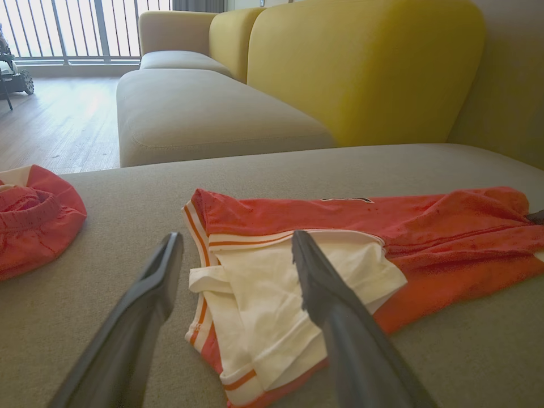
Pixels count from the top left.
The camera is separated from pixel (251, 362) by 165 mm.
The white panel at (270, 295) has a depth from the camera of 208 mm.
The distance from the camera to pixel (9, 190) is 233 mm.
